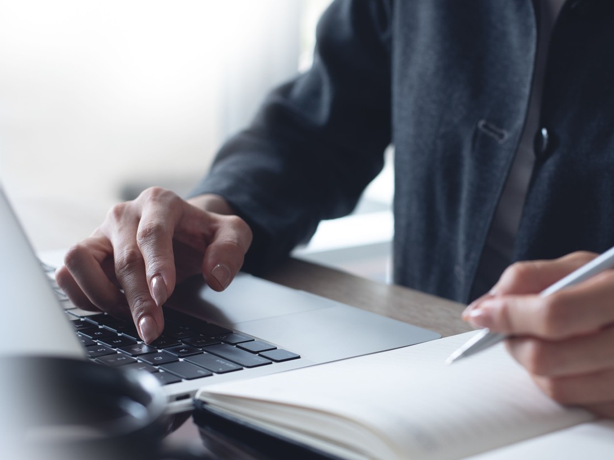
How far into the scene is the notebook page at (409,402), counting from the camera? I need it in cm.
50.6 centimetres

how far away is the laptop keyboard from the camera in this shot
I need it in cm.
63.6 centimetres

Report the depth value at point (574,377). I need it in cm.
51.9 centimetres

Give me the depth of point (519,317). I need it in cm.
51.3 centimetres

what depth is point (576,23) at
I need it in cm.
85.2 centimetres

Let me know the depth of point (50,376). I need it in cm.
41.8 centimetres

